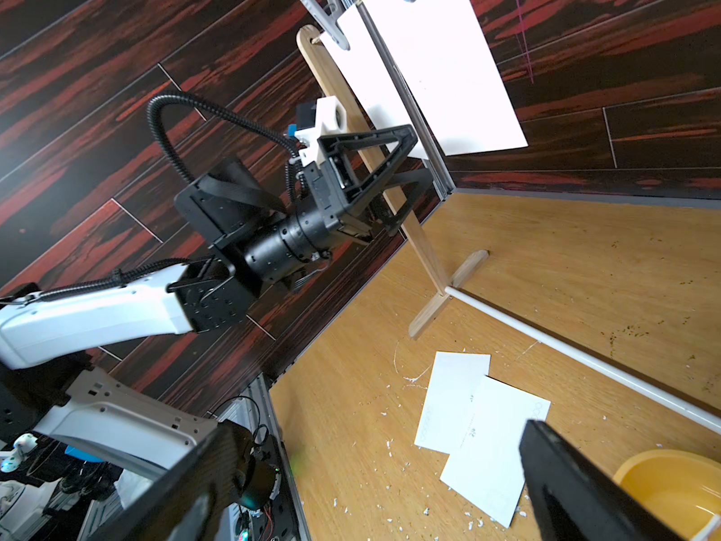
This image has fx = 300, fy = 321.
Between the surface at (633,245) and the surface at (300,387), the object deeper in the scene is the surface at (300,387).
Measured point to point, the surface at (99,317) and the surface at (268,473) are 36.0 cm apart.
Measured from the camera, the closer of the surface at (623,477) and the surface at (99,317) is the surface at (623,477).
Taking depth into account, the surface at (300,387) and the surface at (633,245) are 66.8 cm apart.
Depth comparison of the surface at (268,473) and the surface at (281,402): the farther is the surface at (281,402).
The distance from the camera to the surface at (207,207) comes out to 27.4 cm.
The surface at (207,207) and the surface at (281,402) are 53.9 cm apart.
